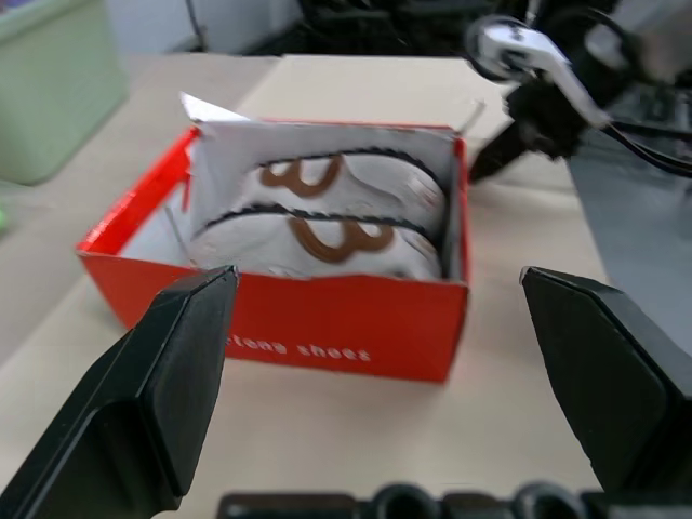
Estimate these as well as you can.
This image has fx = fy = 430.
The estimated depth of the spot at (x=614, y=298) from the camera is 7.6 cm.
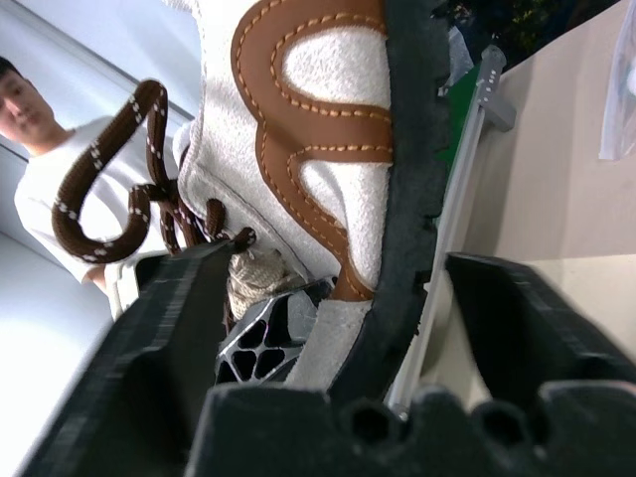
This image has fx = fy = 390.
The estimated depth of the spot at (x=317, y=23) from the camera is 9.5 cm.
